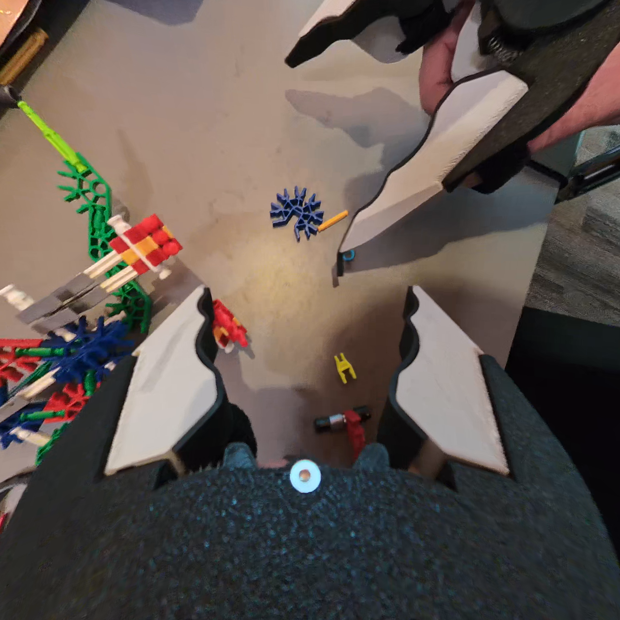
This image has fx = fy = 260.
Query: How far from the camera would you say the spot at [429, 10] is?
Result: 0.133 m
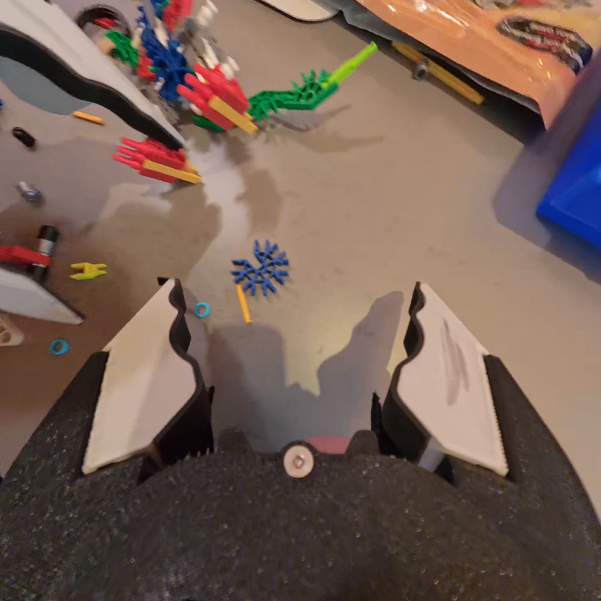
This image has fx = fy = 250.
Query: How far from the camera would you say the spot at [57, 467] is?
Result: 0.054 m
